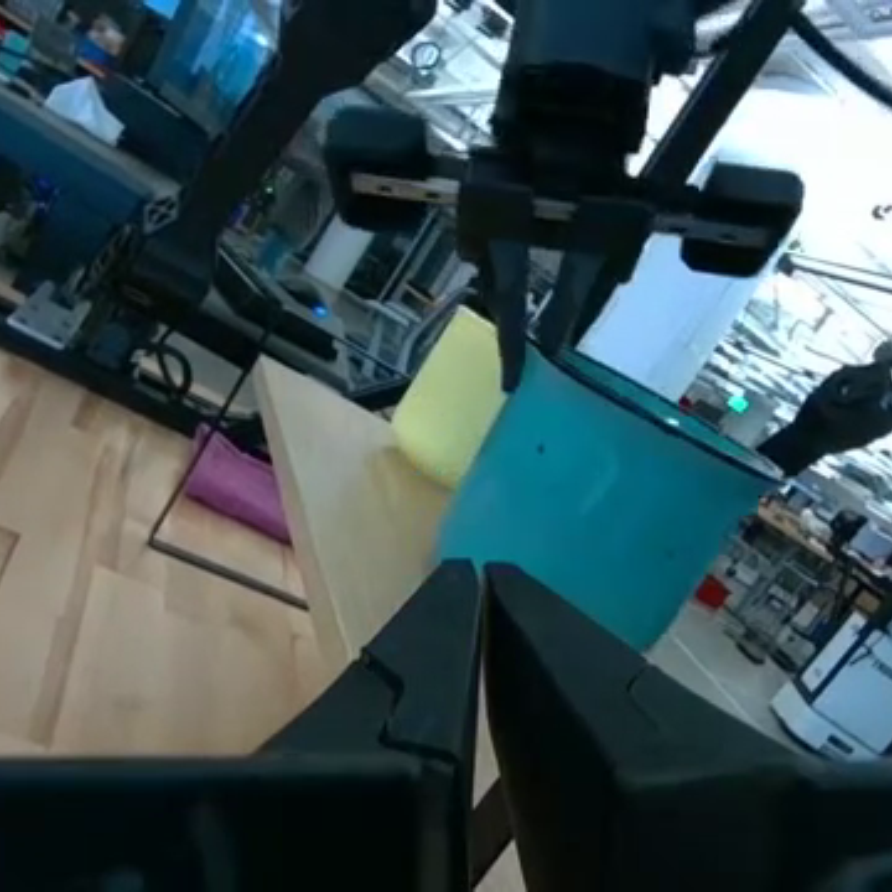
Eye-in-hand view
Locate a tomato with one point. no tomato in view
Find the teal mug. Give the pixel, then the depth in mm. x=603, y=536, 295 millimetres
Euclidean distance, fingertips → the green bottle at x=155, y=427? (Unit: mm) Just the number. not in this picture
